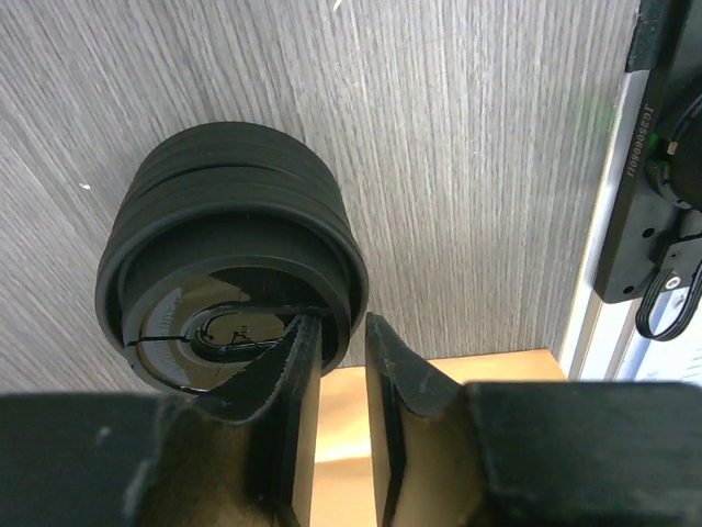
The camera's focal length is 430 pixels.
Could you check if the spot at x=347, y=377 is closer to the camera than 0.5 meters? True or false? true
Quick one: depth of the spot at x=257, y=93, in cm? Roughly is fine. approximately 15 centimeters
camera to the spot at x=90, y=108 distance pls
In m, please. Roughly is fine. approximately 0.15 meters
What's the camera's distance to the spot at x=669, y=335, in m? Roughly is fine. approximately 0.22 meters
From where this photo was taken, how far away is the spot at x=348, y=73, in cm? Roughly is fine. approximately 15 centimeters
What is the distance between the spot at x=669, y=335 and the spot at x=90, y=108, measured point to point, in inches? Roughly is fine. approximately 11 inches
